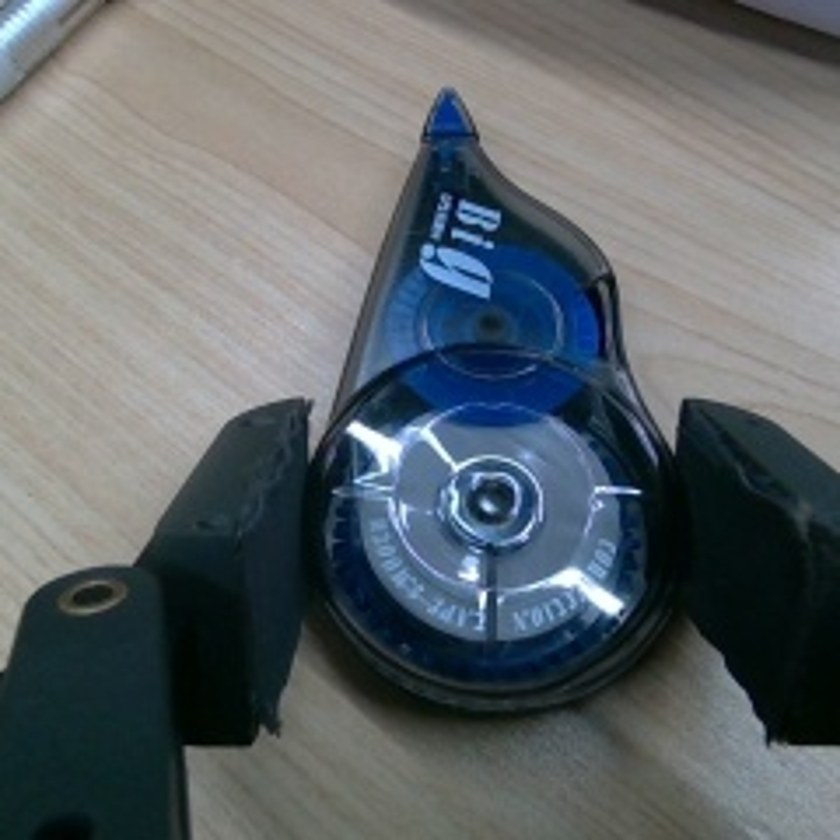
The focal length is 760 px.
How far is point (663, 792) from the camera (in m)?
0.095
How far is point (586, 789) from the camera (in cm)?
9.6
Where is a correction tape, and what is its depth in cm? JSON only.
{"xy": [491, 484], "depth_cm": 8.6}
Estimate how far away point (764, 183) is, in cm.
14.0
